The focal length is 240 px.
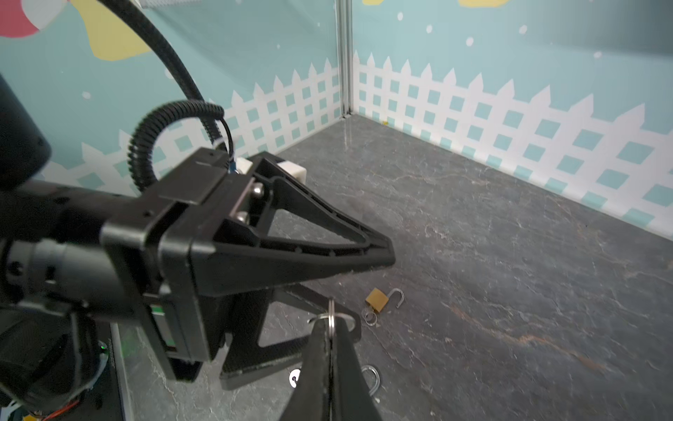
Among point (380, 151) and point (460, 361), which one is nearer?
point (460, 361)

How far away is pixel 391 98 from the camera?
0.693 metres

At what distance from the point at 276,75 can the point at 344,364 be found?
67.7 cm

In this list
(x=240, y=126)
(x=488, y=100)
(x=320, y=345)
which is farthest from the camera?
(x=240, y=126)

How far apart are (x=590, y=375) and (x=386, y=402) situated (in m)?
0.232

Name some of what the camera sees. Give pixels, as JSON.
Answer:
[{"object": "key ring", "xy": [330, 309]}]

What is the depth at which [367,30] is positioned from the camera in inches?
25.65

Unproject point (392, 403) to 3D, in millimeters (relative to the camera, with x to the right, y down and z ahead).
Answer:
(69, 211, 263)

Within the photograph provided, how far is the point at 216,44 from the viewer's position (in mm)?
505

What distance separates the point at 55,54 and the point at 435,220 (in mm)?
678

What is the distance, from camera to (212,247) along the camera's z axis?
7.3cm

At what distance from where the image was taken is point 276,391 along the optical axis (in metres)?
0.279

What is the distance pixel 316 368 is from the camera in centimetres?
6.8

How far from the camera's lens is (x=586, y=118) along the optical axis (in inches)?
16.20

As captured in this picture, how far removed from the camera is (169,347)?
10.1cm

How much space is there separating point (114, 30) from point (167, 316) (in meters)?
0.539

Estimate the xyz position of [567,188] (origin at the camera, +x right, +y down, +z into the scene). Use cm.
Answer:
(47.9, -2.5, 47.5)

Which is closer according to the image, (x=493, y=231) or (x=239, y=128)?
(x=493, y=231)
